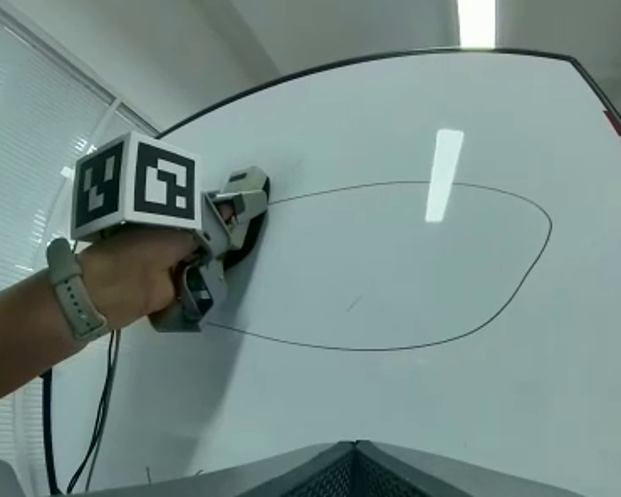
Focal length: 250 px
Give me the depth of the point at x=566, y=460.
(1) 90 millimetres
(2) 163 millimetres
1
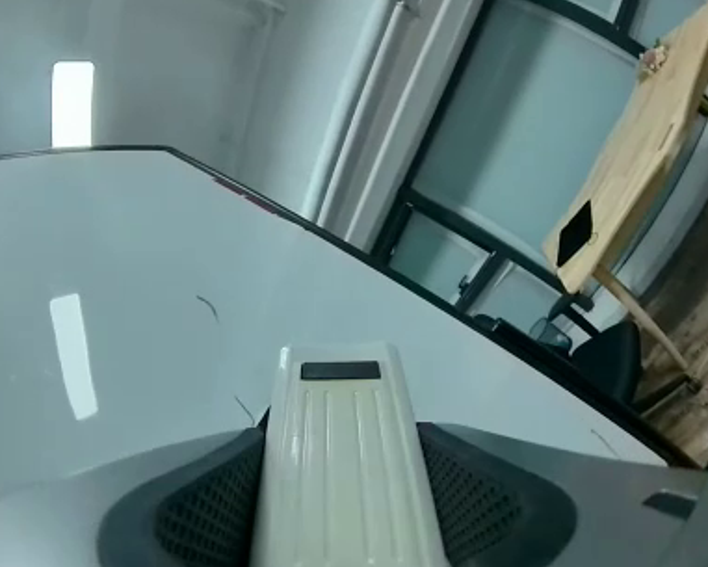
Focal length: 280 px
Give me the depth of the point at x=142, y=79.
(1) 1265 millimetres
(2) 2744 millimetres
1
